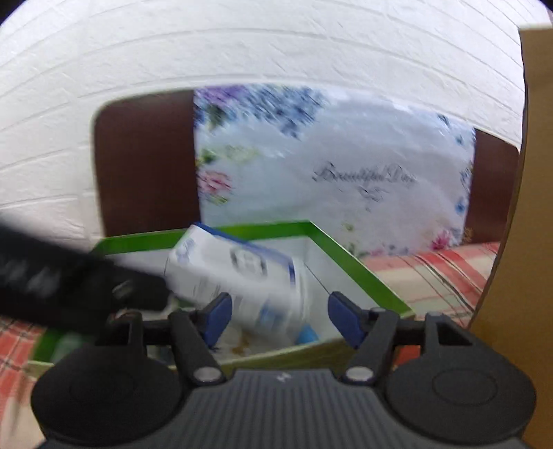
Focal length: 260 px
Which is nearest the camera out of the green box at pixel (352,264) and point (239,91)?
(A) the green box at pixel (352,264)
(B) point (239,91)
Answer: A
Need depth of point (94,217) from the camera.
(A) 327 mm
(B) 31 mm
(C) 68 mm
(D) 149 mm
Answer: A
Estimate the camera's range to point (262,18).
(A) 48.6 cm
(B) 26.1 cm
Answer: B
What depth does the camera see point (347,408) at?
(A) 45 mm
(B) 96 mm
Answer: A
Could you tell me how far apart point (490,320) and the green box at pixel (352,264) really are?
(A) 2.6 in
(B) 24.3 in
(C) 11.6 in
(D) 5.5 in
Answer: D
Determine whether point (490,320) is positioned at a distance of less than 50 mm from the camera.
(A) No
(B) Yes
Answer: A
